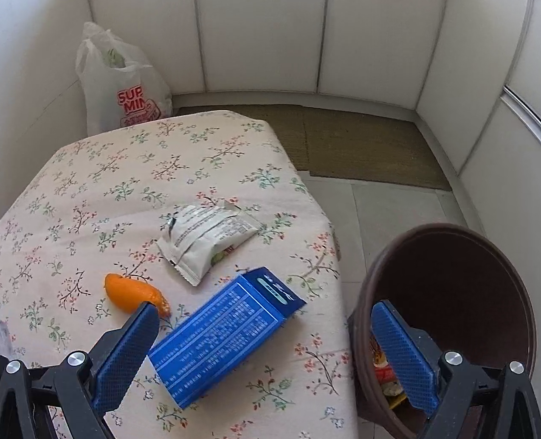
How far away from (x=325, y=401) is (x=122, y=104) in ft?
2.879

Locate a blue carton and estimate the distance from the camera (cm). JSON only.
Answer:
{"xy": [224, 336], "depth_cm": 18.3}

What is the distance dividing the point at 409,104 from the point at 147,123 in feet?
2.998

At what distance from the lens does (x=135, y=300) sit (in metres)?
0.214

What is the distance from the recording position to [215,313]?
0.194 meters

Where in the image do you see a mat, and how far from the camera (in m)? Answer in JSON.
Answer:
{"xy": [352, 145], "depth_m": 0.809}

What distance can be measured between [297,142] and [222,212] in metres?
0.587

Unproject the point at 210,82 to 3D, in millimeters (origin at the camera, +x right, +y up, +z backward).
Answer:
(-214, 500, -841)

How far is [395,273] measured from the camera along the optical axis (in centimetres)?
28.6

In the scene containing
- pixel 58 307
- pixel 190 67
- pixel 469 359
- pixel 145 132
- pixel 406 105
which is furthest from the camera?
pixel 406 105

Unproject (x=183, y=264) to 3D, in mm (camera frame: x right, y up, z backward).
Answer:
(-88, -45, -253)

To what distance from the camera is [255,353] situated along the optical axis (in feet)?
0.693

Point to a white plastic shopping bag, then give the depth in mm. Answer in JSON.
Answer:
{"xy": [118, 90], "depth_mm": 636}

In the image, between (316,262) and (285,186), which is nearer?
(316,262)

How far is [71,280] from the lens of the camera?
0.244 m

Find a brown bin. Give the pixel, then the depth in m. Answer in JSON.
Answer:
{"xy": [458, 294], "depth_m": 0.309}

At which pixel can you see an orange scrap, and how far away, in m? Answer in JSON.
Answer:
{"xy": [135, 292], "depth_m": 0.218}

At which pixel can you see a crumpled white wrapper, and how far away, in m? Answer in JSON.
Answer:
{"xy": [207, 234], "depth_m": 0.266}

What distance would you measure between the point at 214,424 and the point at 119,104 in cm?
84.7

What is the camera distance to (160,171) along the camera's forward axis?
1.158 ft

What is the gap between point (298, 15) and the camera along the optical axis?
62.8cm

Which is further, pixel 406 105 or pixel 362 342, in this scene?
pixel 406 105

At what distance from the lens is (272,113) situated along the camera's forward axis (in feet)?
3.008
